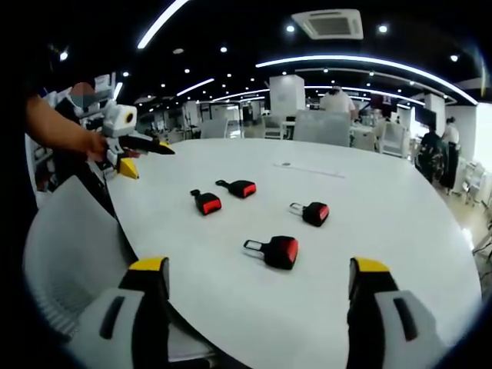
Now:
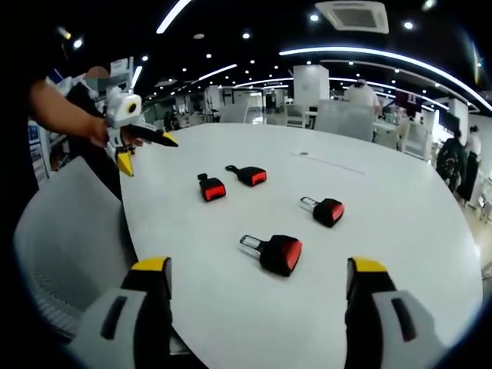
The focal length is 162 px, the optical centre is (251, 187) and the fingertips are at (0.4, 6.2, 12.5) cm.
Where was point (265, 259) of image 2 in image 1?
[269, 258]
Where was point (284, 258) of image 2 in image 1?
[285, 255]
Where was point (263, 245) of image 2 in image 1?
[264, 247]
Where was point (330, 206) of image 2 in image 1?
[316, 208]
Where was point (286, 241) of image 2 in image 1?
[284, 241]
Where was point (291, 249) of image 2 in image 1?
[290, 247]
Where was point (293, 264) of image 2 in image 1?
[293, 259]
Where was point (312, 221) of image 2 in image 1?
[302, 223]
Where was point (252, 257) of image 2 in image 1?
[256, 258]
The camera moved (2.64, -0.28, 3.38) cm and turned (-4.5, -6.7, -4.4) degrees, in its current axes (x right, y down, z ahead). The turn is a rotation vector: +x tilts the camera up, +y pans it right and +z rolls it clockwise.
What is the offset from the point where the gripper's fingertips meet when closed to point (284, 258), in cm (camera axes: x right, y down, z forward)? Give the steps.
In image 1: (285, 255)
Lens distortion: small
Without the rotation = (285, 255) rotated by (4.5, 6.7, 4.4) degrees = (299, 245)
Shift in x = 299 - 284 = 15 px
Pixels from centre = 299 - 251 = 48 px
Depth = (focal length * move right - pixels from centre * move ahead) / shift = (162 * 2.64 - 48 * 3.38) / 15 = (427.68 - 162.24) / 15 = 265.44 / 15 = 17.7 cm
Right of the camera: about 3.8 cm
Down from the camera: about 8.5 cm
Offset = (right, down, depth) - fingertips = (3.8, 8.5, 17.7) - (0.4, 6.2, 12.5) = (3.4, 2.3, 5.2) cm
If I closed now, would that point be between the fingertips? no
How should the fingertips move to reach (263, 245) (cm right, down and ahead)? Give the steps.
In image 1: (264, 247)
Lens distortion: small
Without the rotation = (264, 247) rotated by (4.5, 6.7, 4.4) degrees = (279, 235)
Shift in x = 279 - 263 = 16 px
Pixels from centre = 279 - 251 = 28 px
Depth = (focal length * move right - pixels from centre * move ahead) / shift = (162 * 2.64 - 28 * 3.38) / 16 = (427.68 - 94.64) / 16 = 333.04 / 16 = 20.8 cm
Right of the camera: about 1.5 cm
Down from the camera: about 7.8 cm
Offset = (right, down, depth) - fingertips = (1.5, 7.8, 20.8) - (0.4, 6.2, 12.5) = (1.1, 1.6, 8.3) cm
If I closed now, would that point be between the fingertips? no
